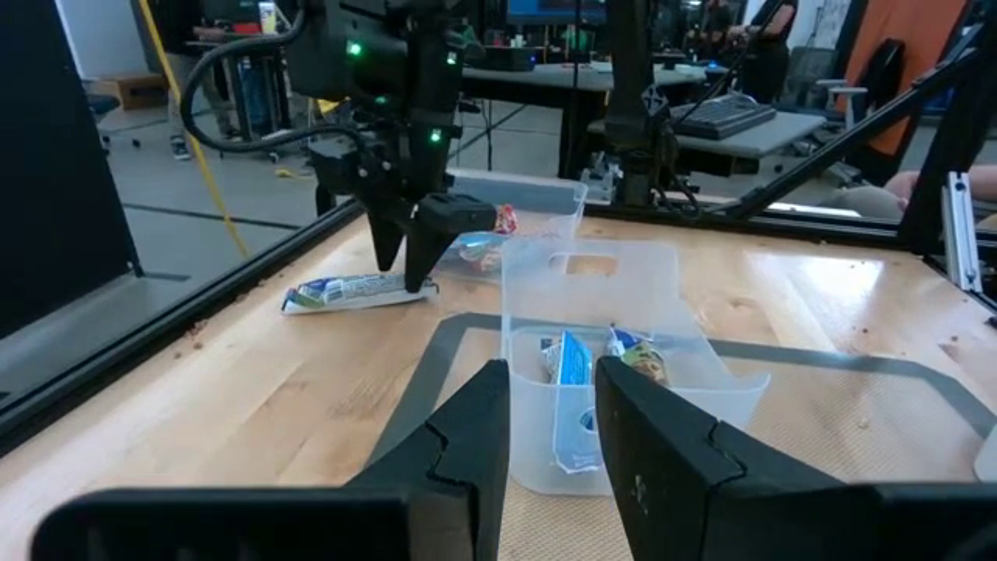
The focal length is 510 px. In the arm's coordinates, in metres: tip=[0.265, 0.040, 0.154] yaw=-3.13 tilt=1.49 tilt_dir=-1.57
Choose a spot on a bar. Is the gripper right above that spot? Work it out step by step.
Bar: at (355, 292)
Going straight down, the gripper lands: below the image
Error right in the image ≈ -0.135 m
Error up in the image ≈ 0.316 m
Image right, in the arm's axes = (cos(yaw), sin(yaw)) = (cos(-3.13), sin(-3.13)) = (-1.000, -0.012)
Image up, in the arm's axes = (-sin(yaw), cos(yaw)) = (0.012, -1.000)
Move = error right * image right + error up * image up = -0.135 * (-1.000, -0.012) + 0.316 * (0.012, -1.000) = (0.139, -0.314) m
New position = tip + move = (0.265, 0.040) + (0.139, -0.314) = (0.404, -0.274) m
Distance to move = sqrt(0.139^2 + (-0.314)^2) = 0.343 m
Lined up (within 0.02 m)? 0.343 >= 0.02, so no
